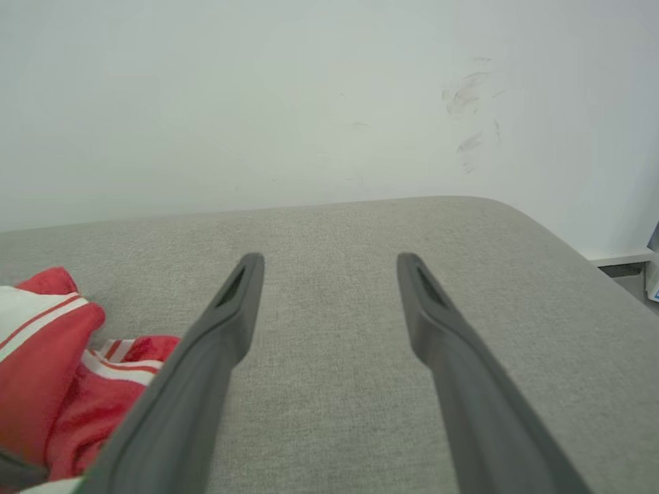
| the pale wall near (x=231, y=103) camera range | 21.7 inches |
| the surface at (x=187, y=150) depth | 22.8 inches |
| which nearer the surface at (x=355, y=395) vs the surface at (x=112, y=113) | the surface at (x=355, y=395) |
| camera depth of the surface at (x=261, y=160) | 23.9 inches |
